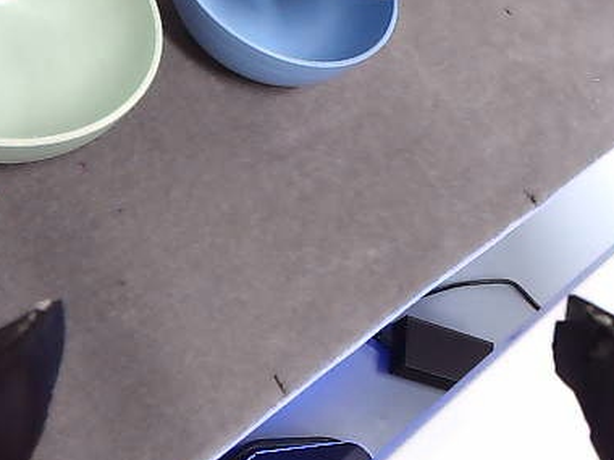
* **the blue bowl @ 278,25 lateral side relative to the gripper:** left
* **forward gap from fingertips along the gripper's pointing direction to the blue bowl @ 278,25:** 0.340 meters
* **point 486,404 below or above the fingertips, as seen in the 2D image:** below
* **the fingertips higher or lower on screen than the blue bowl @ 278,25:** lower
